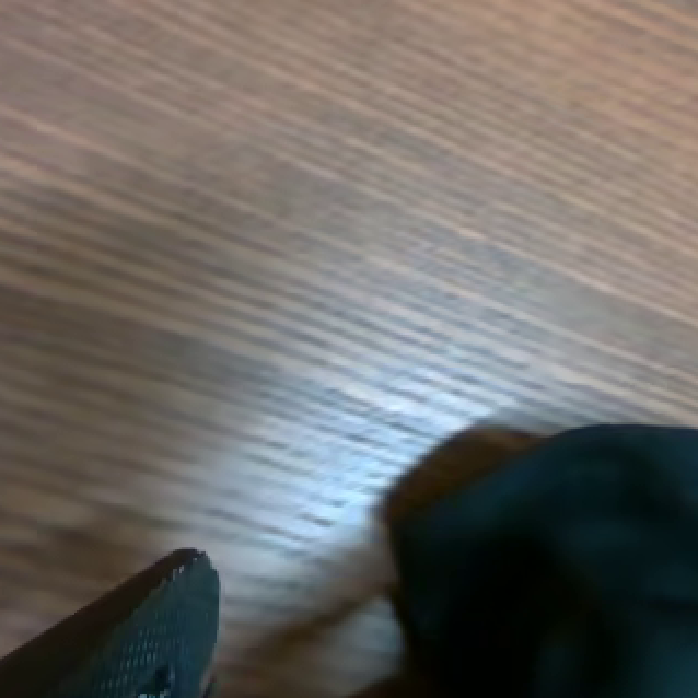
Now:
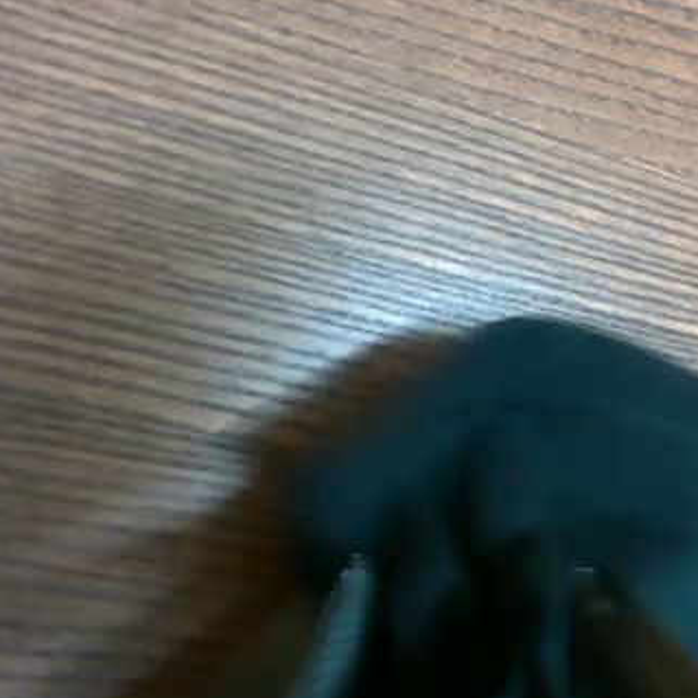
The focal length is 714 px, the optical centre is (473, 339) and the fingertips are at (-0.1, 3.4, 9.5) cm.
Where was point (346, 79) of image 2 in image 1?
[524, 107]
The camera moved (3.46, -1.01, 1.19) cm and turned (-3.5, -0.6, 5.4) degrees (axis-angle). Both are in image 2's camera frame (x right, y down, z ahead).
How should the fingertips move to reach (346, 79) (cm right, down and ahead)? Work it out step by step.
Same point in image 1: (524, 107)
Lens distortion: small
Without the rotation = (524, 107) rotated by (3.5, 0.6, -5.4) degrees = (508, 53)
Disparity in x = 508 - 346 = 162 px
Pixels from centre = 508 - 473 = 35 px
Depth = (focal length · move right - pixels from centre · move ahead) / disparity = (714 · 3.46 - 35 · 1.19) / 162 = (2470.44 - 41.65) / 162 = 2428.79 / 162 = 15.0 cm
Right of the camera = (x - centre x) · depth / focal length = (346 - 473) · 15.0 / 714 = -2.7 cm
Down from the camera = (y - centre y) · depth / focal length = (79 - 339) · 15.0 / 714 = -5.5 cm
Offset = (right, down, depth) - fingertips = (-2.7, -5.5, 15.0) - (-0.1, 3.4, 9.5) = (-2.6, -8.9, 5.5) cm
If I closed now, would that point be between the fingertips? no
